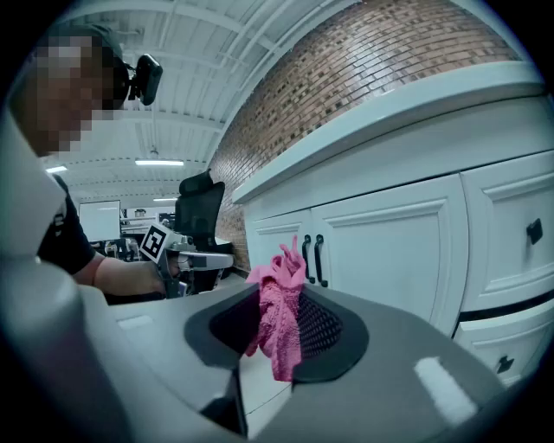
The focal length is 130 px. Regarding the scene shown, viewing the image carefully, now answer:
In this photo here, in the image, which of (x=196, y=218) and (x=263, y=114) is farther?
(x=263, y=114)

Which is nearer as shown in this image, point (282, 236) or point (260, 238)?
point (282, 236)

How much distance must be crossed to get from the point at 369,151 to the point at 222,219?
243.6 cm

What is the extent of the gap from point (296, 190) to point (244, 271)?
5.402 ft

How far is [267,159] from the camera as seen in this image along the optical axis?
1.169 meters

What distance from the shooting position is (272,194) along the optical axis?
411 millimetres

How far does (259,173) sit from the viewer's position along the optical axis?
0.386 metres

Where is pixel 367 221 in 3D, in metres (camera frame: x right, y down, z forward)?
(0.162, 0.006, 0.212)

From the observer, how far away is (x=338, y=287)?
10.16 inches

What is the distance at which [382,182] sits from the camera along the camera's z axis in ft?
0.612

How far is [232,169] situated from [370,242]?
6.576ft

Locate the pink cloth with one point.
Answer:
(281,325)

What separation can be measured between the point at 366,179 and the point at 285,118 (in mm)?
1094

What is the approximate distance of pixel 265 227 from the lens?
1.481 ft

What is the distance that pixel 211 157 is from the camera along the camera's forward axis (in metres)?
2.864

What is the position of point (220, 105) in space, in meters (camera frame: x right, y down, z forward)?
(-1.077, -2.079, 1.841)

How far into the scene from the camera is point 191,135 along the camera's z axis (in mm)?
2361

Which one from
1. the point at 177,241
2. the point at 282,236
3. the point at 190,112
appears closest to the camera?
the point at 177,241
